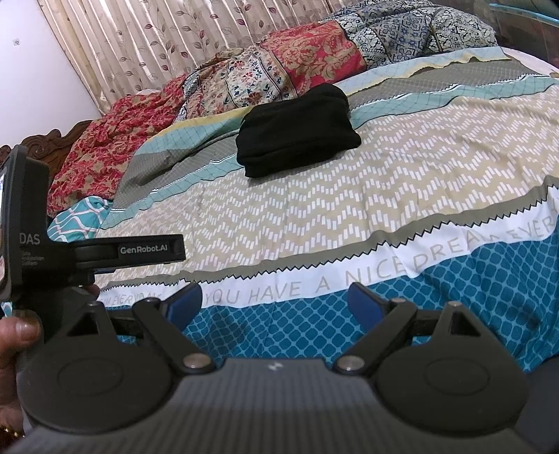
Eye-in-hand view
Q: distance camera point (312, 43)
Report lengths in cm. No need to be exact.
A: Approximately 61 cm.
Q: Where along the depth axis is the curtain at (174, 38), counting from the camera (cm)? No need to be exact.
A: 106 cm from the camera.
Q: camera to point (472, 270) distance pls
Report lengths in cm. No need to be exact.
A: I'd say 17 cm.
